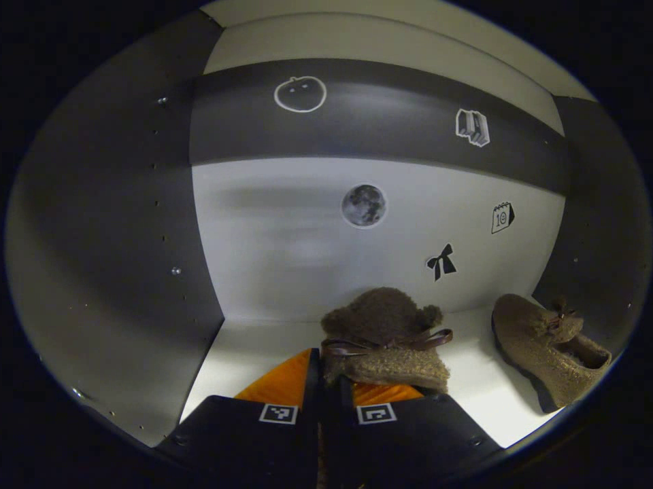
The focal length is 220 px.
Q1. whats closer to the camera the spot at column 270, row 270 or the spot at column 223, row 134
A1. The spot at column 223, row 134 is closer to the camera.

Q2. whats closer to the camera the spot at column 438, row 278 or the spot at column 154, row 249
A2. The spot at column 154, row 249 is closer to the camera.

Q3. whats closer to the camera the spot at column 239, row 233 or the spot at column 237, row 105
A3. The spot at column 237, row 105 is closer to the camera.

